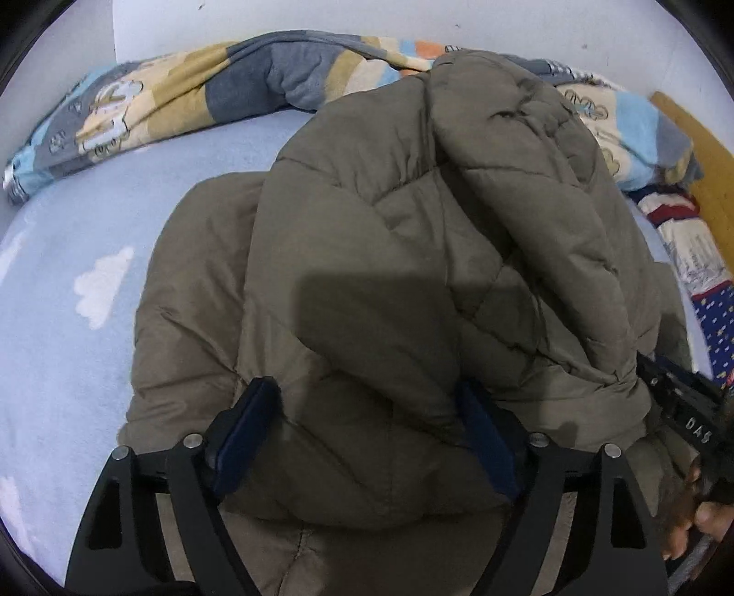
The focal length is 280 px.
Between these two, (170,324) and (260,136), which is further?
(260,136)

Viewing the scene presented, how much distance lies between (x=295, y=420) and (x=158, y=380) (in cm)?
6.0

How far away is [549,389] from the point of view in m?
0.100

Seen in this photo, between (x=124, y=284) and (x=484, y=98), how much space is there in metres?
0.271

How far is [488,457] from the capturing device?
0.072 metres

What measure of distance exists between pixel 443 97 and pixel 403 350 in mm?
107

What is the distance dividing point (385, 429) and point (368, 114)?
0.447ft

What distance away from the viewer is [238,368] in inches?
4.09

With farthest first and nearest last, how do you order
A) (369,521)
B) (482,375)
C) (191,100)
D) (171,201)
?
1. (191,100)
2. (171,201)
3. (482,375)
4. (369,521)

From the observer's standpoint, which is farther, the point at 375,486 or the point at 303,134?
the point at 303,134

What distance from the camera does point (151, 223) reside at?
0.207 m

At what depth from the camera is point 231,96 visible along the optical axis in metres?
0.277

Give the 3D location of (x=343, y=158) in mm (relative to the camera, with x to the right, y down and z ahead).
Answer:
(-9, -62, 106)

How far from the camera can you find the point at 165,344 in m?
0.095

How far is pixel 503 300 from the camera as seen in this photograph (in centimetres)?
10.7

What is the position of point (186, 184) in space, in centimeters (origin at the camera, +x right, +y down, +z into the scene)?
(-19.2, -13.2, 23.9)

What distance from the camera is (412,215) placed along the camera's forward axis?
0.345 feet
